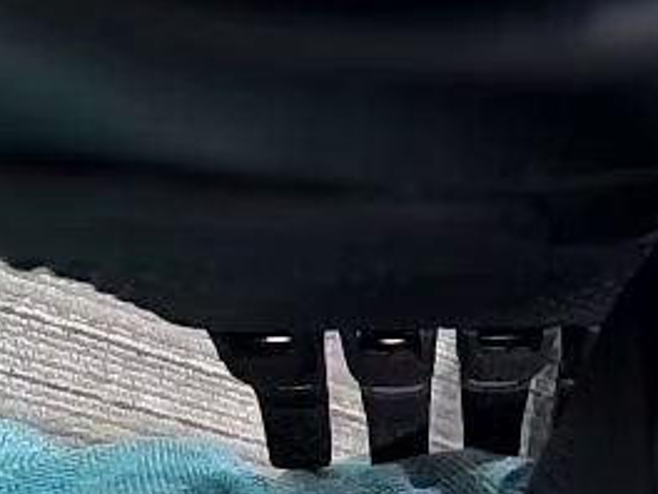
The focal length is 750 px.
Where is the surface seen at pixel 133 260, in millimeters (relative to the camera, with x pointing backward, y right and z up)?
(-84, -20, -2)

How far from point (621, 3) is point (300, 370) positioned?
0.094 meters

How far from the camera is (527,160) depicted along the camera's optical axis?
6.2 centimetres

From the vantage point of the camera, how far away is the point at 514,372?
129 millimetres

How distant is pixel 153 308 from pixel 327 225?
3.5 cm

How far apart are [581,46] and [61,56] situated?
1.45 inches

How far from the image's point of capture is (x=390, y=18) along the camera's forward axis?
0.182 ft

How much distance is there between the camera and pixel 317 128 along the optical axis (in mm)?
60

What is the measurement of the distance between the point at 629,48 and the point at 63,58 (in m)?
0.040

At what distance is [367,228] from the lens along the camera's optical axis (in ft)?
0.251

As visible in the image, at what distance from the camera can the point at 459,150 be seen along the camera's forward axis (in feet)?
0.204

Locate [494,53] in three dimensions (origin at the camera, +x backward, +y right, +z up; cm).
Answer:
(-5.7, 1.2, 1.3)

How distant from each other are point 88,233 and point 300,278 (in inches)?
0.93

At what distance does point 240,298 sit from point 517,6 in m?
0.054

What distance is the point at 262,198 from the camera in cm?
6.9

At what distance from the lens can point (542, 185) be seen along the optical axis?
6.5cm

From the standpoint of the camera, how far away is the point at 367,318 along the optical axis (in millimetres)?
102

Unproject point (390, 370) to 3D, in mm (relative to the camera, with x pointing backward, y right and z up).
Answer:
(-133, 11, -22)
